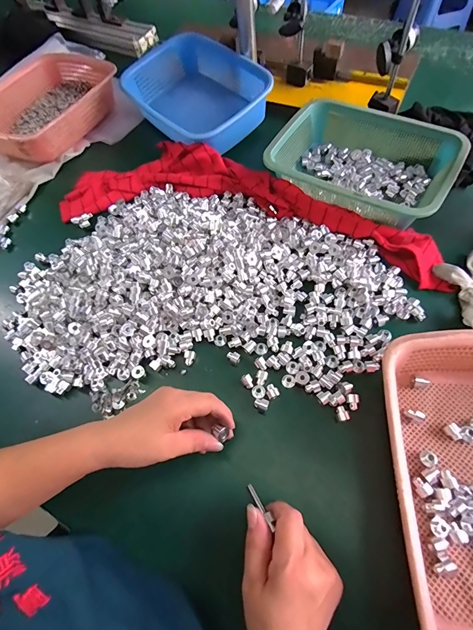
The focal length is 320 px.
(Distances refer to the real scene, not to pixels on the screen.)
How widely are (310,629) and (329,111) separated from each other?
69.1cm

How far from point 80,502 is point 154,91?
76.1cm

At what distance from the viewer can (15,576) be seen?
210 millimetres

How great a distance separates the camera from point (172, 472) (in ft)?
1.258

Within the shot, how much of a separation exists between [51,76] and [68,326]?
64.1 cm

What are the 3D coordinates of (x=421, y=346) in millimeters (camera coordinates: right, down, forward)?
(204, 34, 356)

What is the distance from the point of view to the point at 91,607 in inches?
8.49

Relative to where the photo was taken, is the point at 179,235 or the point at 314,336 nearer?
the point at 314,336

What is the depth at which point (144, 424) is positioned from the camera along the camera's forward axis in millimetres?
317

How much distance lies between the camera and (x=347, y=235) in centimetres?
49.4

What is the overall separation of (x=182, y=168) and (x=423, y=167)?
41.2cm

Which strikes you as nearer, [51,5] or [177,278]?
[177,278]

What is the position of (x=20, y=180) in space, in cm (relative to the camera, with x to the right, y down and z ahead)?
(-39.8, -24.7, 59.4)

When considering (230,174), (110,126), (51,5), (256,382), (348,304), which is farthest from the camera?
(51,5)

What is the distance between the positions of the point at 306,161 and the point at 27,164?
1.763 ft

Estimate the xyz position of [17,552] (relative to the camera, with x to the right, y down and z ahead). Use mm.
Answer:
(-147, 159, 217)

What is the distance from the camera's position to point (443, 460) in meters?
0.356

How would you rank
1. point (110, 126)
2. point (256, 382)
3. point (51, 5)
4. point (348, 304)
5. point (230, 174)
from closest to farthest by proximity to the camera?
1. point (256, 382)
2. point (348, 304)
3. point (230, 174)
4. point (110, 126)
5. point (51, 5)

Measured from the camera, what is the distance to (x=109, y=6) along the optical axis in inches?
32.32

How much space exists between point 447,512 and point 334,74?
0.788 meters

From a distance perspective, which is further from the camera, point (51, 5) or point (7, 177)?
point (51, 5)

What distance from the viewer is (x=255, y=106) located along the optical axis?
23.39 inches

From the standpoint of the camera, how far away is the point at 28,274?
20.09 inches
